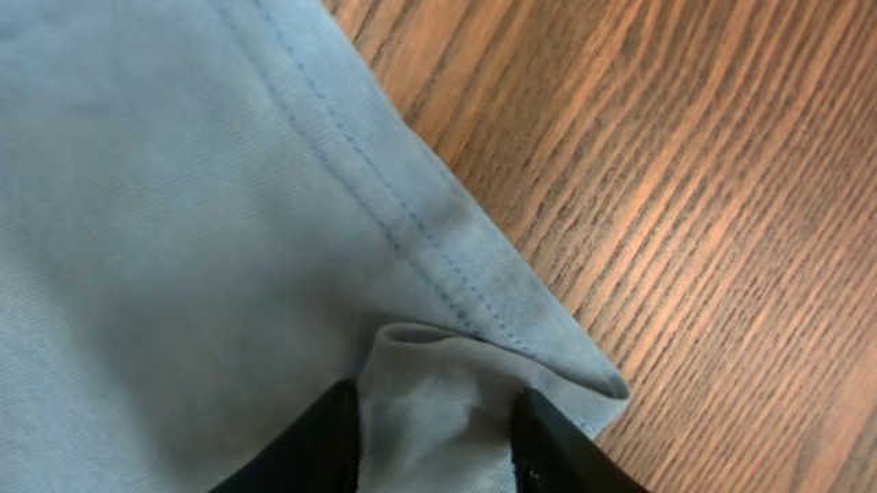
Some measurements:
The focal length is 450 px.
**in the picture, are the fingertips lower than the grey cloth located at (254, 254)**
yes

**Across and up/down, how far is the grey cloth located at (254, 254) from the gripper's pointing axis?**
3.6 centimetres to the left, 3.3 centimetres up

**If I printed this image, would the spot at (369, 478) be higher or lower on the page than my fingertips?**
lower

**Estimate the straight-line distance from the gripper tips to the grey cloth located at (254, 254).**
4.9 centimetres

